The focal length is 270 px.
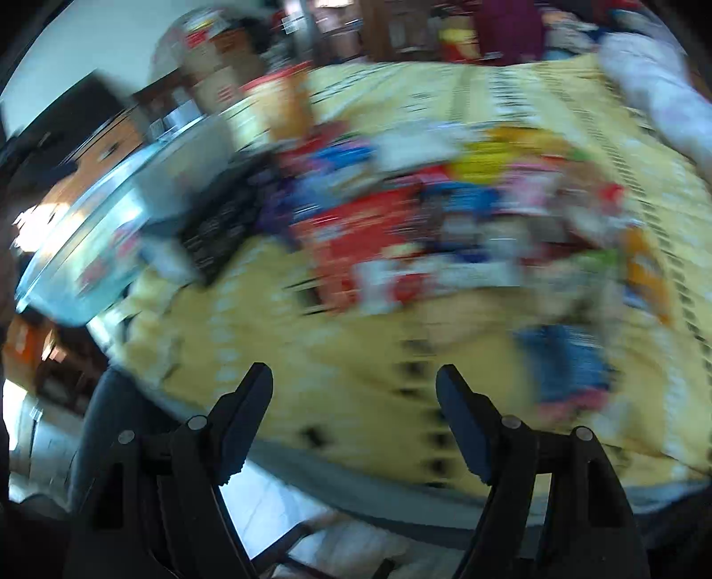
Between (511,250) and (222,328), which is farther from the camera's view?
(222,328)

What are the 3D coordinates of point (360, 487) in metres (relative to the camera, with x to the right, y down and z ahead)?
(0.003, 0.125, 0.146)

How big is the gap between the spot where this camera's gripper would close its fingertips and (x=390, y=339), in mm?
58

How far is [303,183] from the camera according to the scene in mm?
259

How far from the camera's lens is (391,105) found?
0.470 meters

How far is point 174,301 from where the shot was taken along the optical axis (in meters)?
0.240

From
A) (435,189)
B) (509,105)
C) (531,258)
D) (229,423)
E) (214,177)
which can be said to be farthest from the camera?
(509,105)

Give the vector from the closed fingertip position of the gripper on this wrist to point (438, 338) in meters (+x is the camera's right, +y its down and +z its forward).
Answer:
(0.054, -0.008, 0.042)

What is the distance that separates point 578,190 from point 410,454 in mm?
281

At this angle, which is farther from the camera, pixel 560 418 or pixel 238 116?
pixel 238 116

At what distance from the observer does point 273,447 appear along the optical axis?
17.3 centimetres

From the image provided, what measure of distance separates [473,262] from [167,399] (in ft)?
0.933

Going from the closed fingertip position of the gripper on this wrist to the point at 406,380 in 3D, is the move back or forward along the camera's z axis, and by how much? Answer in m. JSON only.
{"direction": "forward", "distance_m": 0.034}

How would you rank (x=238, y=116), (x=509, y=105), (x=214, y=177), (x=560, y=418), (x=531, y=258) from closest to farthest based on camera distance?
(x=560, y=418), (x=531, y=258), (x=214, y=177), (x=509, y=105), (x=238, y=116)

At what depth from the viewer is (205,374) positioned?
8.27 inches

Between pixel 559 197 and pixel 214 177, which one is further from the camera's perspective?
pixel 214 177

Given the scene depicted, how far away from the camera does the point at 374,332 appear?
189 mm

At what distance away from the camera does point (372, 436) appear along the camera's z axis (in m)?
0.157

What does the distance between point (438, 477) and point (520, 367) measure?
0.086m

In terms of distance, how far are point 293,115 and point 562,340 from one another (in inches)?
16.69

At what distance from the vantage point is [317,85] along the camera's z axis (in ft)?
2.367

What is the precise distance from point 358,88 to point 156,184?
2.129ft

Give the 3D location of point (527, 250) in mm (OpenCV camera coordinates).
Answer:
(125, -32, 168)

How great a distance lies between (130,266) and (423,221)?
0.361 m

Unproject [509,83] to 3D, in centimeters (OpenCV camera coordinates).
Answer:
(47.7, -65.3, 54.9)

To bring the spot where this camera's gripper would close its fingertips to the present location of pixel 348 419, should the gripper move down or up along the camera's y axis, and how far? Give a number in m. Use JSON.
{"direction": "down", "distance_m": 0.045}

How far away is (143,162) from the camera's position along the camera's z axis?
0.189 metres
